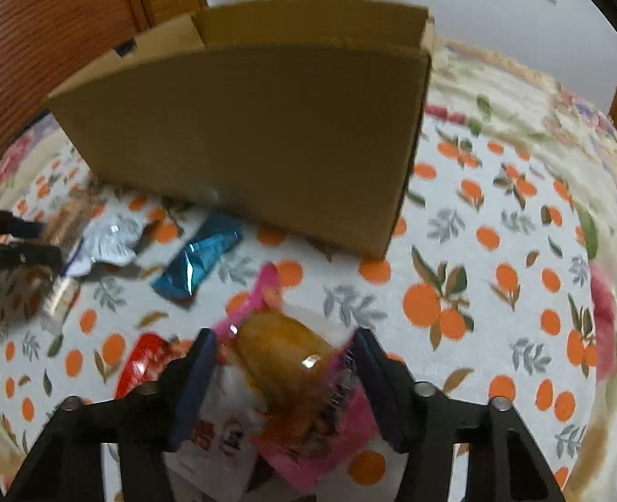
Question: How far away does pixel (175,483) sit from the point where this was shot?
A) 0.456 m
B) 0.098 m
C) 0.211 m
D) 0.983 m
Answer: B

Question: is pixel (455,129) more distant from the lens than the red packet @ (142,362)
A) Yes
B) No
Answer: A

Question: Please report the distance between the lens and the pink-wrapped cake packet @ (291,384).
A) 0.073 m
B) 0.104 m
Answer: B

Question: Tell me the distance from the viewpoint to pixel (127,390).
A) 0.537 m
B) 0.246 m
C) 1.170 m
D) 0.113 m
Answer: D

